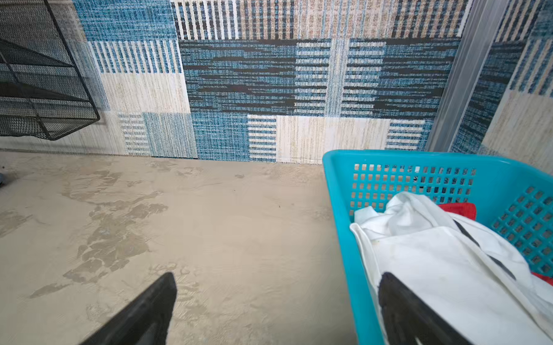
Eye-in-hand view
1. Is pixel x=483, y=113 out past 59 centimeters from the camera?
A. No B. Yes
A
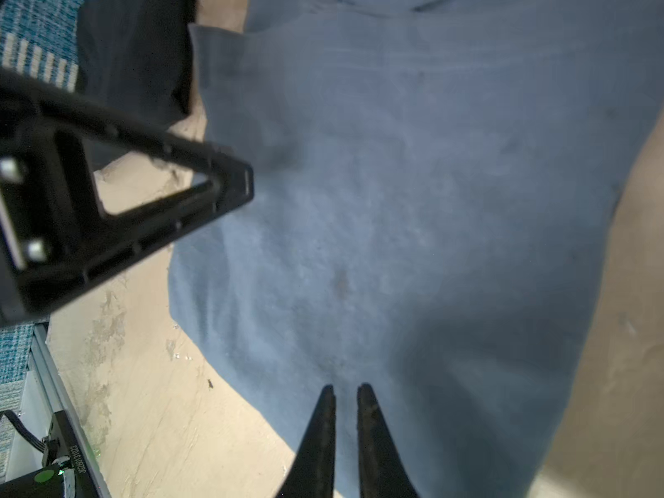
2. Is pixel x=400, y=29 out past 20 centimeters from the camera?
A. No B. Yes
A
